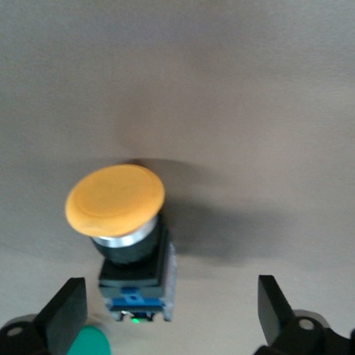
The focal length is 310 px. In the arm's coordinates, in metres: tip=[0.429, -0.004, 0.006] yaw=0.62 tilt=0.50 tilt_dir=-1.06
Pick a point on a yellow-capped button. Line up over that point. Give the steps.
Yellow-capped button: at (115, 198)
Going straight down, the gripper lands at: (173, 284)
Error right in the picture ≈ -0.017 m
Error up in the picture ≈ 0.067 m
Picture right, in the arm's axes = (cos(yaw), sin(yaw)) = (cos(0.62), sin(0.62)) = (0.814, 0.581)
Picture up, in the arm's axes = (-sin(yaw), cos(yaw)) = (-0.581, 0.814)
Move = error right × picture right + error up × picture up = -0.017 × (0.814, 0.581) + 0.067 × (-0.581, 0.814) = (-0.053, 0.045) m
Goal = tip + move = (0.429, -0.004) + (-0.053, 0.045) = (0.376, 0.041) m
Distance to move = √((-0.053)² + 0.045²) = 0.070 m
Lined up before the move (within 0.02 m)? 0.070 ≥ 0.02, so no
